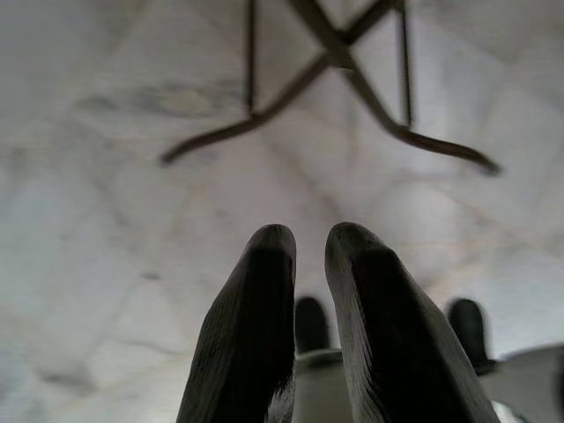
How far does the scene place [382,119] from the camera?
1.541ft

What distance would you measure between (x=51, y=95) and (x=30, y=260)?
0.393 m

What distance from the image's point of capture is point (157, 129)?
82.1 centimetres

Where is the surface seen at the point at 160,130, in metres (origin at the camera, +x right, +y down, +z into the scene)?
(-0.286, -0.185, 0.820)

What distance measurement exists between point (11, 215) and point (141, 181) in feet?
1.033

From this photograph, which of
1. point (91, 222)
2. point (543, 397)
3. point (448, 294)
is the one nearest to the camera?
point (543, 397)

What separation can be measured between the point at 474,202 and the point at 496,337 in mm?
257

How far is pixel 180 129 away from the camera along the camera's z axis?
0.817 metres

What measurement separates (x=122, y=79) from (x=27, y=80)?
23.5 cm

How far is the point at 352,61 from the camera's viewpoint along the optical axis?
1.086ft

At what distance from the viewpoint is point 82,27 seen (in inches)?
34.38

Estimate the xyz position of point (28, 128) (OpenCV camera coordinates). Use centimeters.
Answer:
(-61.0, -19.7, 84.1)

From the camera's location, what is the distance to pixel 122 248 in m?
0.747

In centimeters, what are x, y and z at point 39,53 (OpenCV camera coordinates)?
(-60.3, -38.8, 86.9)

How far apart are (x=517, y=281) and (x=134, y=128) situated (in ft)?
2.848

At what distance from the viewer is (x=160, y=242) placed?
73.4 cm

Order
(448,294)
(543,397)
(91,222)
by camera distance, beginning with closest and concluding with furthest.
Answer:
(543,397)
(448,294)
(91,222)

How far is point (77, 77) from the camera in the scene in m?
0.855

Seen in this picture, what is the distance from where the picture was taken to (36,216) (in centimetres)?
80.1

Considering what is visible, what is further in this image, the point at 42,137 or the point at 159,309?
the point at 42,137

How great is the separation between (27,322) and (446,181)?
36.13 inches

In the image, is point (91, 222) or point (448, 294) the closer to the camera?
point (448, 294)

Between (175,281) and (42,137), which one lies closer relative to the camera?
(175,281)
